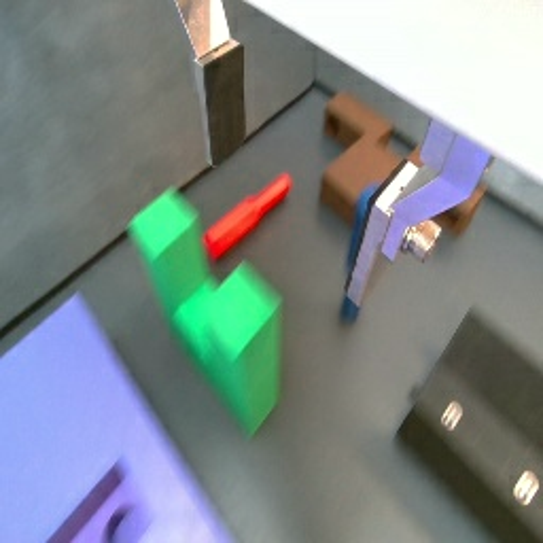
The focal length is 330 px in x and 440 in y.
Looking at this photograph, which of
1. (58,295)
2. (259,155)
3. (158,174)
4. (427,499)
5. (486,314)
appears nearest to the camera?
(427,499)

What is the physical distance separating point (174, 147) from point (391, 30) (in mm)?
320

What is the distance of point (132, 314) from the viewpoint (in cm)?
29.4

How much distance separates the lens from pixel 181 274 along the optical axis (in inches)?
8.57

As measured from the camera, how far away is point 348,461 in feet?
0.763

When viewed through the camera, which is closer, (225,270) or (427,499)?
(427,499)

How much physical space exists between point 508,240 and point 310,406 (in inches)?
9.36

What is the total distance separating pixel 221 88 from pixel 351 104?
0.979 feet

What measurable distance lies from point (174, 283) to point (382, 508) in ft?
0.579

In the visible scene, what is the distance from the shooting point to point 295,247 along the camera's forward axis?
1.069 ft

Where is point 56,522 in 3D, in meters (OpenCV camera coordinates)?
(-0.109, 0.097, 0.171)

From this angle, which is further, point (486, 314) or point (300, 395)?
point (486, 314)

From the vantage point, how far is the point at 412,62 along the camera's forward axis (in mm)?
67

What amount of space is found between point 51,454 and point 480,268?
1.161 feet

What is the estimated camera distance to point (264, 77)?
1.340ft

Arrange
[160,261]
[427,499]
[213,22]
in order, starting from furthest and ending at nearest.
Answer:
[427,499], [160,261], [213,22]

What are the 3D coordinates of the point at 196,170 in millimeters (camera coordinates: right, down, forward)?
(-77, -86, 371)

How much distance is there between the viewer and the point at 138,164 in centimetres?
33.7

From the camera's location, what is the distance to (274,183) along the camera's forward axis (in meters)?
0.343

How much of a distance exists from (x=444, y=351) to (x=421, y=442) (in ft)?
0.215

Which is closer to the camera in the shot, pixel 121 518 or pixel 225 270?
pixel 121 518

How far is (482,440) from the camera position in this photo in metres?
0.231

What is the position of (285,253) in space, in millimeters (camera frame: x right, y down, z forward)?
(20, -15, 322)
